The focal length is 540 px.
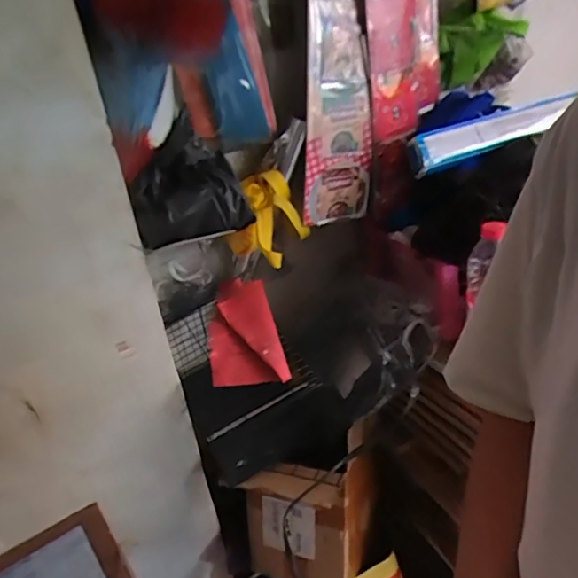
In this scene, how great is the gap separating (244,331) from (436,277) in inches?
12.28

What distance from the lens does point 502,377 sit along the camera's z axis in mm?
386

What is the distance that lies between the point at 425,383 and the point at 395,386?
0.150 ft

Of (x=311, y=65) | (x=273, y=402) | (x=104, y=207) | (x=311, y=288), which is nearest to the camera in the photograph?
(x=104, y=207)

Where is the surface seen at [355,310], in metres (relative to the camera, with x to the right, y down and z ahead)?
(0.119, 0.039, 0.968)

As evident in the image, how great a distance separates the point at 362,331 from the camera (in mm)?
945

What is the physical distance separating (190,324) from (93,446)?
232 millimetres

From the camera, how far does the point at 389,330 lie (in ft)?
2.858

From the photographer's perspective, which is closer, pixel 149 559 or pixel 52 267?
pixel 52 267

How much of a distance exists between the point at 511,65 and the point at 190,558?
45.30 inches

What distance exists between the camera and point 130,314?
714 mm

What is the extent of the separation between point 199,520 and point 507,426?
0.751 meters

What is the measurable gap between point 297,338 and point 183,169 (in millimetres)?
374

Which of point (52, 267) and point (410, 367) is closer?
point (52, 267)

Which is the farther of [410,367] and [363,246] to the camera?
[363,246]

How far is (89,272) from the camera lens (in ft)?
2.155

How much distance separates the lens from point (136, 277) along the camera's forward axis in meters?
0.698

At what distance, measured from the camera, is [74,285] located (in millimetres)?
652

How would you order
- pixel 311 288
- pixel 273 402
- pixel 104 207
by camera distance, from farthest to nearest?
1. pixel 311 288
2. pixel 273 402
3. pixel 104 207

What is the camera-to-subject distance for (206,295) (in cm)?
90.4

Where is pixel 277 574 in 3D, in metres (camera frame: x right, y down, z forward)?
(-0.020, 0.527, 0.991)

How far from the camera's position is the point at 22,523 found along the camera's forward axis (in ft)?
2.558

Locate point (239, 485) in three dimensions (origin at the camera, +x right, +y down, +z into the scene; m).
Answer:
(-0.081, 0.325, 0.887)
